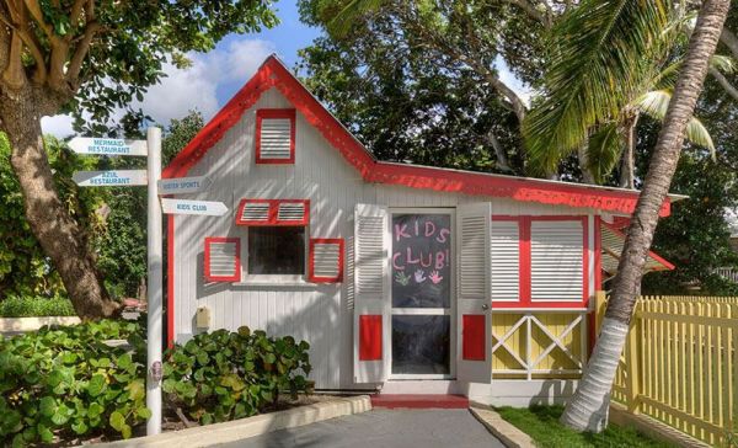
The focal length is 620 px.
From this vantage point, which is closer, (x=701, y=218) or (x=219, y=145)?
(x=219, y=145)

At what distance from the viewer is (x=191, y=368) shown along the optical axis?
20.9 ft

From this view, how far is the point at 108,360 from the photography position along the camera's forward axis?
5961 millimetres

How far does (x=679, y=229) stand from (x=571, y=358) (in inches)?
519

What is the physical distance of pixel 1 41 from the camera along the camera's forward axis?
805cm

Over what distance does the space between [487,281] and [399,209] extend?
1556 mm

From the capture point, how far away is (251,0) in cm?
1101

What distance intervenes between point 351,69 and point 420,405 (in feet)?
44.8

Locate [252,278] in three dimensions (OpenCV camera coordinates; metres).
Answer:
(-1.57, 0.74, 8.41)

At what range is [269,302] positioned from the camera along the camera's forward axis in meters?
8.34

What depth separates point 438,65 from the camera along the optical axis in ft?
65.2

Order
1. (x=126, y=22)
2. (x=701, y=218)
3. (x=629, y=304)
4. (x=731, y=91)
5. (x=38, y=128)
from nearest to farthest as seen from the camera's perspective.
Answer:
(x=629, y=304) < (x=38, y=128) < (x=126, y=22) < (x=731, y=91) < (x=701, y=218)

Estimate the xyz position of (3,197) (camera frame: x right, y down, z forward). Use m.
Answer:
(-5.97, -0.43, 10.15)

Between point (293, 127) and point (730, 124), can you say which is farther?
point (730, 124)

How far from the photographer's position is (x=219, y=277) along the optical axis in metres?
8.26

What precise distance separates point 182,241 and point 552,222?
498 cm

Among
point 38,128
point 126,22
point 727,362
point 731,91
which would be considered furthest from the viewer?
point 731,91

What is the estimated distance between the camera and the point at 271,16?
11.7 meters

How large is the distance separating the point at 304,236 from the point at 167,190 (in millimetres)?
2877

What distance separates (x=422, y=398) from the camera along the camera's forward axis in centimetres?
798

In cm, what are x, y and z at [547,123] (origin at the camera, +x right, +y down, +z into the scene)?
(226, -127, 787)

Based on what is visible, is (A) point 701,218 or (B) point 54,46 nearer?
(B) point 54,46

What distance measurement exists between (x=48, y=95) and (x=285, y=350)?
4967 mm
